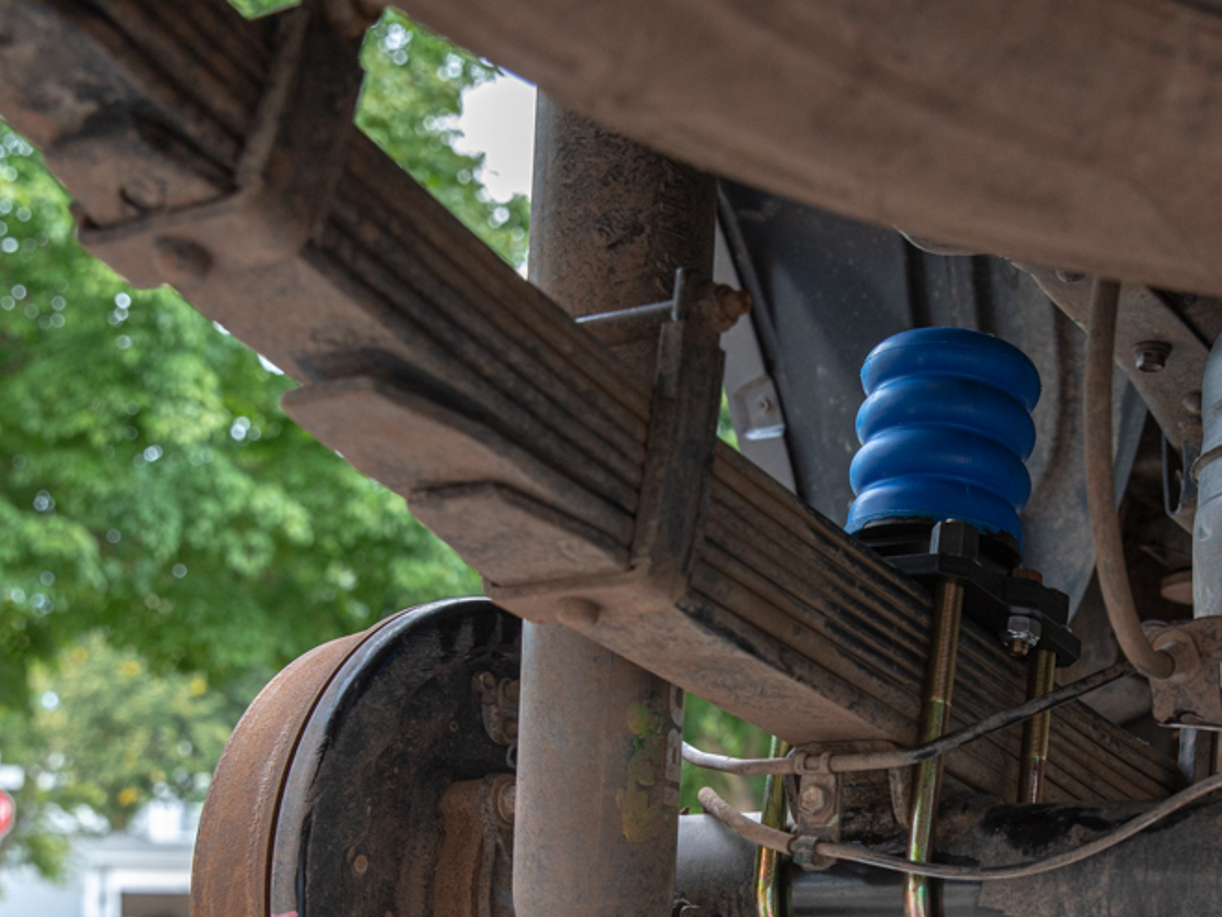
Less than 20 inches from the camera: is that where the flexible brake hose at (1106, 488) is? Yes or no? no
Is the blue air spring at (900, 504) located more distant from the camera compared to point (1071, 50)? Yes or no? yes
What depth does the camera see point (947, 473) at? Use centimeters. 133.2 centimeters
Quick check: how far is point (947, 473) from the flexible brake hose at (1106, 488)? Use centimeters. 16.4 centimeters
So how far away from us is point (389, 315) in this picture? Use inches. 36.8 inches
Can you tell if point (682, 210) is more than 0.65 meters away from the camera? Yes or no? yes
